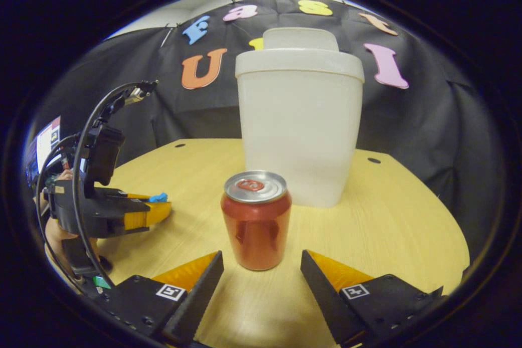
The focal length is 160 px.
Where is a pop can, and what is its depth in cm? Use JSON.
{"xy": [255, 219], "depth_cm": 12.2}
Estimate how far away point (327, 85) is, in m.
0.157
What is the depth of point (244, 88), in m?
0.194
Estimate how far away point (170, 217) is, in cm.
24.7
